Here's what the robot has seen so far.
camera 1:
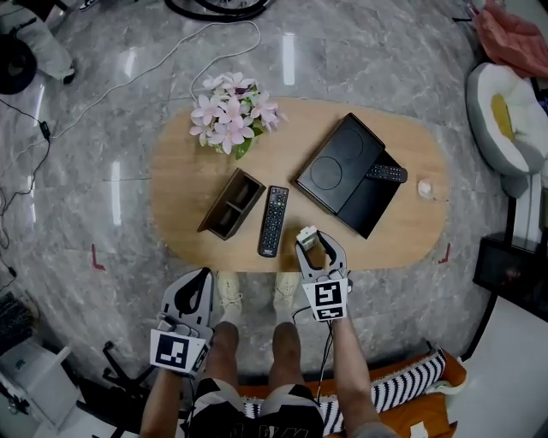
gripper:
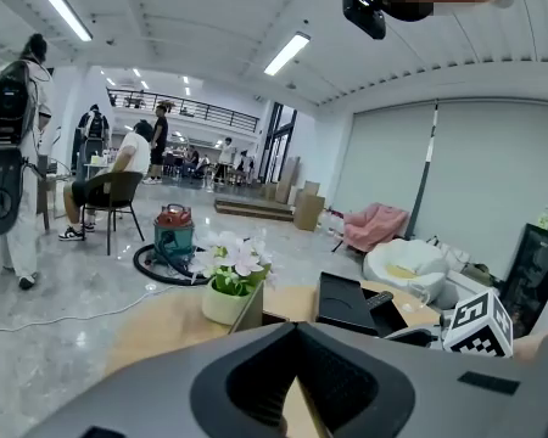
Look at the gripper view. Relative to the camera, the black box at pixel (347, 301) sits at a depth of 0.4 m.
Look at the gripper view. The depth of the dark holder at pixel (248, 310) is 0.2 m.
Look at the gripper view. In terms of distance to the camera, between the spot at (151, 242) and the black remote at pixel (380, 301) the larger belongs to the spot at (151, 242).
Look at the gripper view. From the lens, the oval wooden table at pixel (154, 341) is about 0.3 m away.
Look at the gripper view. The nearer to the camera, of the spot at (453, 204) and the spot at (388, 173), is the spot at (453, 204).
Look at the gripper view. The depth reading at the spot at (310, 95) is 3.6 m.
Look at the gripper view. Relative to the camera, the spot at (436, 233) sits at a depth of 1.8 m.
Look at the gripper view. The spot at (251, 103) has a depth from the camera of 6.0 m.
